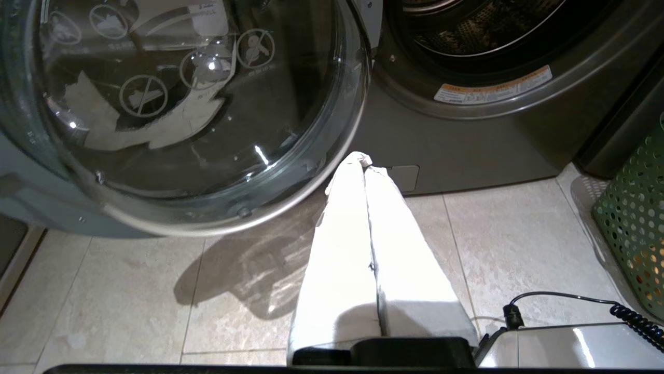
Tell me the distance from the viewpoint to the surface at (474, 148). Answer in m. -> 0.832
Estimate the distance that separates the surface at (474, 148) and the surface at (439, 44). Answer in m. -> 0.317
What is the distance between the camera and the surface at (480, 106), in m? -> 0.748
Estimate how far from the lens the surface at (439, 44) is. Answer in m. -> 0.929
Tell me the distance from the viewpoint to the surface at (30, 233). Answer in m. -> 0.953
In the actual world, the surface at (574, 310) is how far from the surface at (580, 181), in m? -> 0.404
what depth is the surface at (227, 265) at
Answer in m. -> 0.905
